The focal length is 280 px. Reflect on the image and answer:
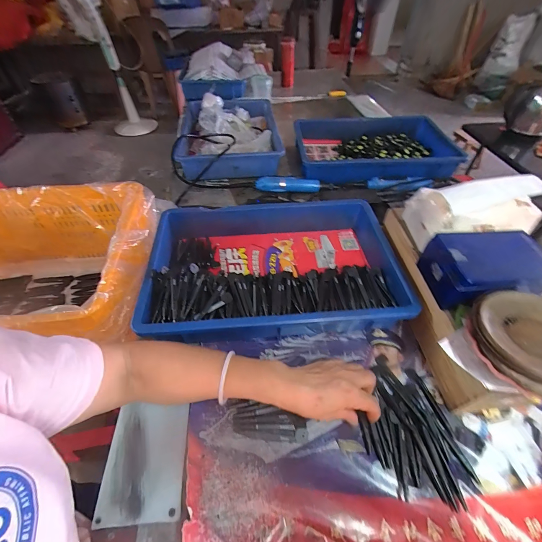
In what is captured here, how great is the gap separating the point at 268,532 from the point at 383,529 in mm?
129

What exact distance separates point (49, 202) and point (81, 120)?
6.469ft

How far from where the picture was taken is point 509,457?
0.36m

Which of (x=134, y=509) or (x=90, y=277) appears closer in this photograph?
(x=134, y=509)

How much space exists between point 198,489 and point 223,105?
3.239 ft

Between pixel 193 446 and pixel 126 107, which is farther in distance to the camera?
pixel 126 107

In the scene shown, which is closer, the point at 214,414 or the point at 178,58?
the point at 214,414

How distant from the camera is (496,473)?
1.134 ft

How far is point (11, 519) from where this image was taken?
7.40 inches

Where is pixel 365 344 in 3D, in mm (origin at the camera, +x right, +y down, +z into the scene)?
(157, 122, 467)

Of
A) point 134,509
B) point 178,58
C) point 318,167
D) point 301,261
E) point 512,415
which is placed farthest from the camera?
point 178,58

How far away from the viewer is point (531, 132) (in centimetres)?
114.0

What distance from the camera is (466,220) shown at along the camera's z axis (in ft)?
1.38

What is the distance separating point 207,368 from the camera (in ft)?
1.16

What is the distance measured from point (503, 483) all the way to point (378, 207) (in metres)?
0.52

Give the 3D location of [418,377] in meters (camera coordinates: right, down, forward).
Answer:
(0.226, 0.163, 0.428)

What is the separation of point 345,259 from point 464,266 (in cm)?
24.8

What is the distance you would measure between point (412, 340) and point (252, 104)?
0.91m

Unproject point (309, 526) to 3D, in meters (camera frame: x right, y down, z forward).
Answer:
(0.044, 0.289, 0.317)

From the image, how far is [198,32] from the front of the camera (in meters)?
1.76

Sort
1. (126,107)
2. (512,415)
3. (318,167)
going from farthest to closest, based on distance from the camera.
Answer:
(126,107)
(318,167)
(512,415)

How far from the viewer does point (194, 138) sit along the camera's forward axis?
0.82 metres

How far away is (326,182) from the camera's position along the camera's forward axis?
2.375ft
